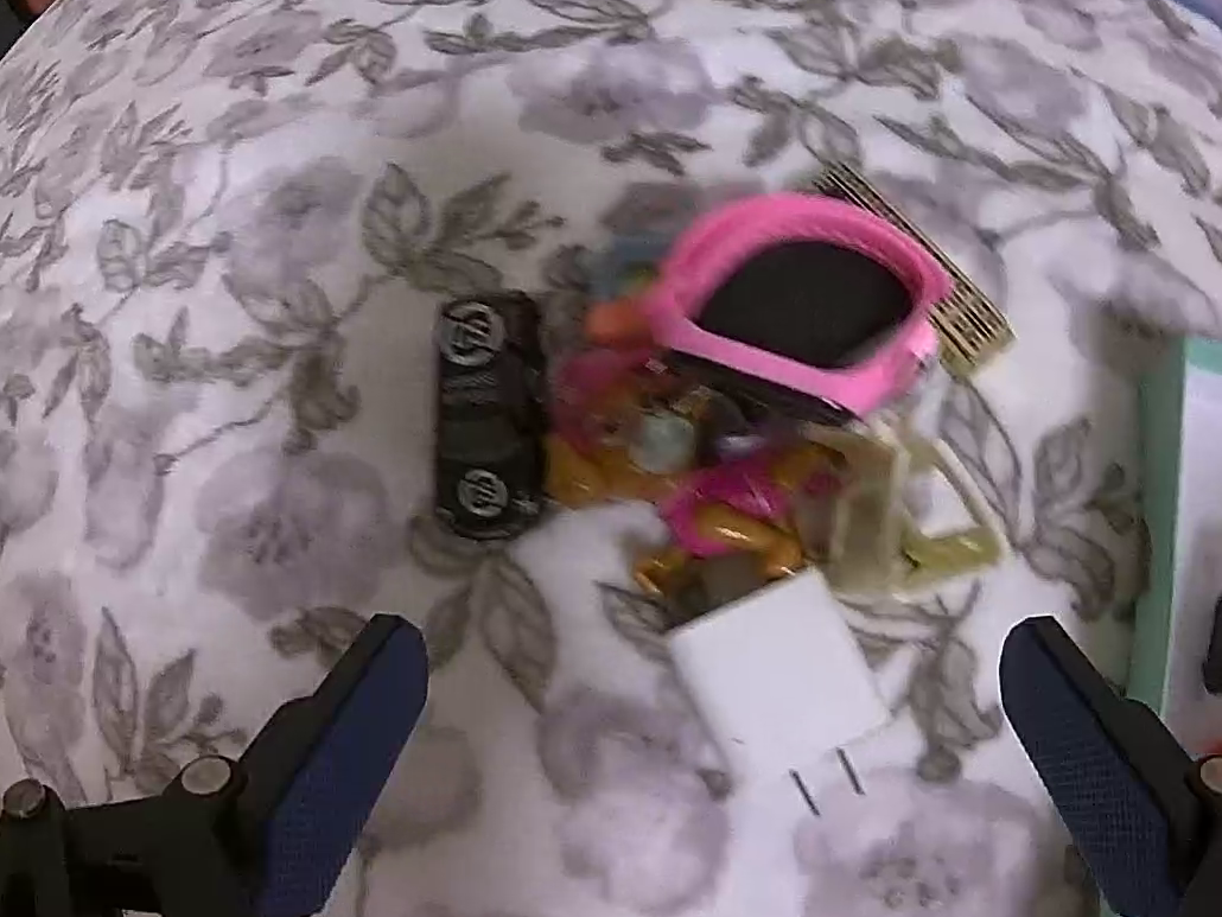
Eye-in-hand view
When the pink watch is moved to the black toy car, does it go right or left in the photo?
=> Left
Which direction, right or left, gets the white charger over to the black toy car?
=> Left
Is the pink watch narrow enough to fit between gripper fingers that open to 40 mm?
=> No
